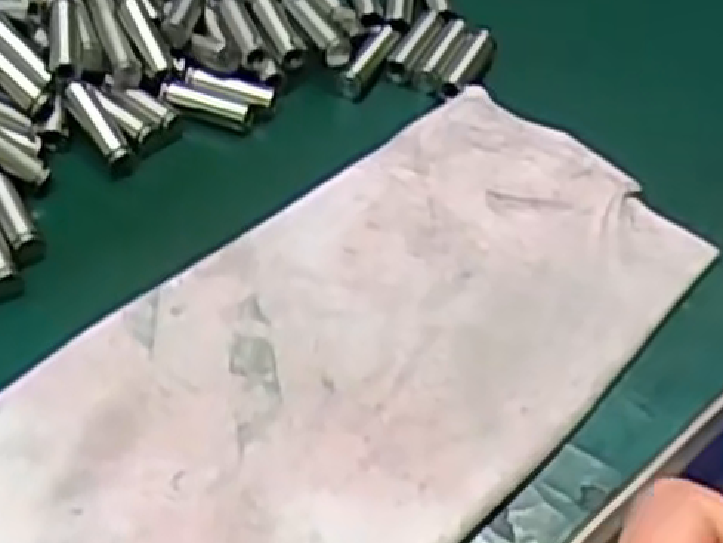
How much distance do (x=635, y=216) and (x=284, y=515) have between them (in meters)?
0.116

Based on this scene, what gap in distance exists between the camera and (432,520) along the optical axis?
0.227 meters

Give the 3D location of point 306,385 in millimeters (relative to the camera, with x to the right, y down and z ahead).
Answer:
(-11, 24, 248)

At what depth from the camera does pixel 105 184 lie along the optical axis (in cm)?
28.9

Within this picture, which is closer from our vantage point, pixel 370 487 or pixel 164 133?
pixel 370 487

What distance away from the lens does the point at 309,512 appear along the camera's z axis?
228mm

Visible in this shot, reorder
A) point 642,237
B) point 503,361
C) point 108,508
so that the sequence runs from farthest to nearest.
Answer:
point 642,237 → point 503,361 → point 108,508

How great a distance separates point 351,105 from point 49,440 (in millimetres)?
127

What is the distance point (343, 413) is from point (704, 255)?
96 mm

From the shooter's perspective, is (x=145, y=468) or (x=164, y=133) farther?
(x=164, y=133)

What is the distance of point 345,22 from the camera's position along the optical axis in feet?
1.051

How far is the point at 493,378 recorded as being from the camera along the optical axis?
251 millimetres

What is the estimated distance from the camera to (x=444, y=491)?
232 millimetres

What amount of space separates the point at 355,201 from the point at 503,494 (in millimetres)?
84

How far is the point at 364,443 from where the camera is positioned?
23.9 centimetres

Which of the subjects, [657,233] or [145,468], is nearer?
[145,468]

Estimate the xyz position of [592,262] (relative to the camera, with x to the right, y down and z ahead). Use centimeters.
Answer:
(5.2, -0.2, 27.6)

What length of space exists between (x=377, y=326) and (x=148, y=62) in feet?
0.318

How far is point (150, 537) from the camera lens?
223 mm

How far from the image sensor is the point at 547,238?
0.280 metres

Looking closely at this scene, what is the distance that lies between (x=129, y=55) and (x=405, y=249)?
8.9cm

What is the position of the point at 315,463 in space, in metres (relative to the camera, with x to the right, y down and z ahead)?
(-0.009, 0.038, 0.236)

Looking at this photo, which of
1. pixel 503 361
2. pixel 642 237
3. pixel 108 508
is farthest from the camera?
pixel 642 237
